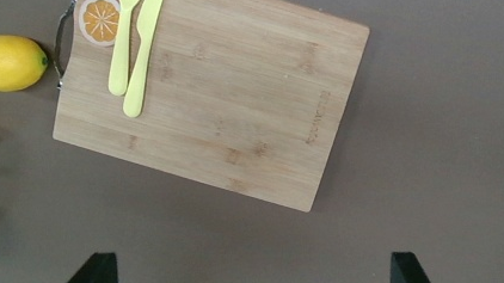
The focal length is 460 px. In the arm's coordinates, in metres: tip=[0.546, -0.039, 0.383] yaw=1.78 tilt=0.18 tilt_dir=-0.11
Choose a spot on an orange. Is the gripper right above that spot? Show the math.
Orange: at (98, 13)
Going straight down, the gripper lands at: (294, 55)
Gap right in the picture ≈ -0.223 m
Gap up in the picture ≈ 0.052 m
Picture right, in the arm's axes = (cos(yaw), sin(yaw)) = (cos(1.78), sin(1.78)) = (-0.208, 0.978)
Picture up, in the arm's axes = (-sin(yaw), cos(yaw)) = (-0.978, -0.208)
Move = gap right × picture right + gap up × picture up = -0.223 × (-0.208, 0.978) + 0.052 × (-0.978, -0.208) = (-0.004, -0.229) m
Target = tip + move = (0.546, -0.039) + (-0.004, -0.229) = (0.542, -0.268) m
Distance to move = √((-0.004)² + (-0.229)²) = 0.229 m
Lined up (within 0.02 m)? 0.229 ≥ 0.02, so no
